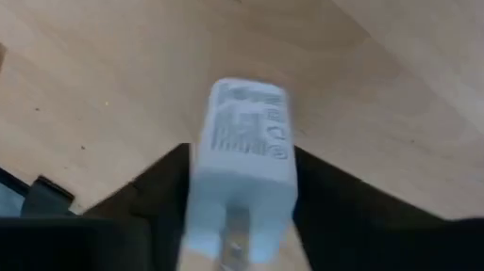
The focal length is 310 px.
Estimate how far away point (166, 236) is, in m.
0.07
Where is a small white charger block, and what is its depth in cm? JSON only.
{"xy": [242, 167], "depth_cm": 7.8}
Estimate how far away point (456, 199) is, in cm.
12.1
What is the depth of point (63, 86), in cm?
14.2
